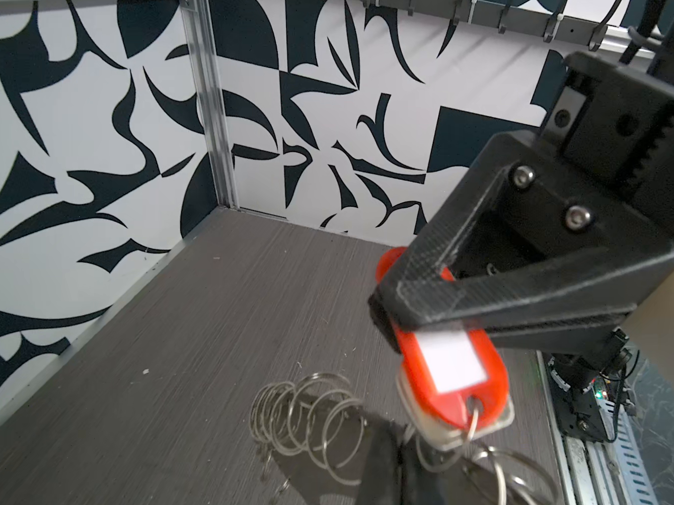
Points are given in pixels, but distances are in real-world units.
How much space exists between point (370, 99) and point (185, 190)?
426mm

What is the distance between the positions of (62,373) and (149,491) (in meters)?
0.219

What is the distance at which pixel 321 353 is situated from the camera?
56.0 centimetres

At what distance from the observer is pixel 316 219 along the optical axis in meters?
0.876

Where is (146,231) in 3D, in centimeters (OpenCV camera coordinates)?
(-34.4, -3.7, 70.0)

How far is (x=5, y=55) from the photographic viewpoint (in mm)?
452

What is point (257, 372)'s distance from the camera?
0.536 meters

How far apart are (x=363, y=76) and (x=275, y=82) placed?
0.185 meters

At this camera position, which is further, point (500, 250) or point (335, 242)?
point (335, 242)

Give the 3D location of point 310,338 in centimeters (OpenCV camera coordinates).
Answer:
(-3.9, 13.4, 58.2)

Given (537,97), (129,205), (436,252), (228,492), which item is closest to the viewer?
(436,252)

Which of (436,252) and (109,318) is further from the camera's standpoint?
(109,318)

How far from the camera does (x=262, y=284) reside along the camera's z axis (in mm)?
672

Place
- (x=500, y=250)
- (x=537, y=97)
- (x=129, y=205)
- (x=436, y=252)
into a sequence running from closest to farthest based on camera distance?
(x=436, y=252)
(x=500, y=250)
(x=537, y=97)
(x=129, y=205)

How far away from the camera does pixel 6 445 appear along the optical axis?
1.545ft

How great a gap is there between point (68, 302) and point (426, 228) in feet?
2.124

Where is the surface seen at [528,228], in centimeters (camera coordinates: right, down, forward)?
(6.4, -0.8, 10.3)

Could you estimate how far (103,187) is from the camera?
602 mm

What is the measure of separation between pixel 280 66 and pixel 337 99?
4.80 inches

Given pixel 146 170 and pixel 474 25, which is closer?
pixel 474 25

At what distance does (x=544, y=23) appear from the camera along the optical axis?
492mm

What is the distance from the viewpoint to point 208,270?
0.697m

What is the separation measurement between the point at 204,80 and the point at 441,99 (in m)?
0.478
